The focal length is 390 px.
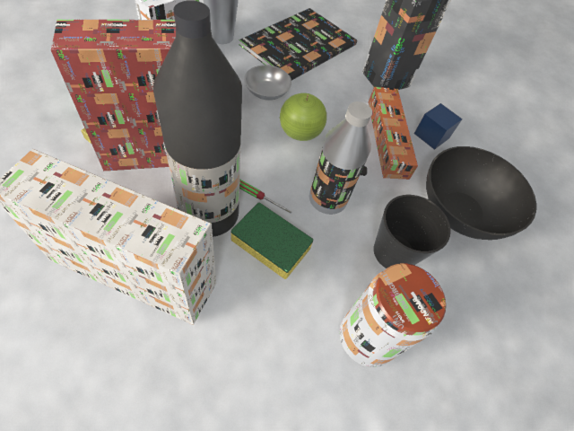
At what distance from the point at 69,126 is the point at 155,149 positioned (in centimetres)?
17.9

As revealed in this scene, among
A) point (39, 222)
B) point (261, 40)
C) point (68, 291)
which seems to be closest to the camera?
point (39, 222)

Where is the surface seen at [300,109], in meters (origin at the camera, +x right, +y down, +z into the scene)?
(0.021, -0.171, 0.628)

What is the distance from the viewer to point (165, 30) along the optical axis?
0.467 meters

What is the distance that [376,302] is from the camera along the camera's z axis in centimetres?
38.6

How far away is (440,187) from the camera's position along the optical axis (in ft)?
2.151

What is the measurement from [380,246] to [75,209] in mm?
378

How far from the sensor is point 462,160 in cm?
65.4

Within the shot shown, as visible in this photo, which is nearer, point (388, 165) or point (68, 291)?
point (68, 291)

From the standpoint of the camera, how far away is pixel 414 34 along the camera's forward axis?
0.683 m

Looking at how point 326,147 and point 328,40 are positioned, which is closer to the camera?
point 326,147

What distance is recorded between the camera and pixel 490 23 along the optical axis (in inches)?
38.54

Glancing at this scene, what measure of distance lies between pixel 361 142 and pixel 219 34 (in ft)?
1.514

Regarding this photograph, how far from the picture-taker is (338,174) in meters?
0.528

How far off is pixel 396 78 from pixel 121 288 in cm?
61.8

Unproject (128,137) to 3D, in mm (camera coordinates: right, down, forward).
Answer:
(-225, -110, 554)

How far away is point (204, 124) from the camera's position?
0.378 meters

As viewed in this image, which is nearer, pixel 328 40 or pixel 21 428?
pixel 21 428

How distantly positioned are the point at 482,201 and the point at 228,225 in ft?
1.393

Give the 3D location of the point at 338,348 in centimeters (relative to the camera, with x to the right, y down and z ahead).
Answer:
(6.6, 17.1, 50.0)

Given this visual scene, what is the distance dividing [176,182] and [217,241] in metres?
0.121

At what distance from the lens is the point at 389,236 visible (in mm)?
502

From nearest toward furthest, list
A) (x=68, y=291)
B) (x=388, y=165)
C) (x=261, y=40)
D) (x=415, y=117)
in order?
(x=68, y=291) < (x=388, y=165) < (x=415, y=117) < (x=261, y=40)
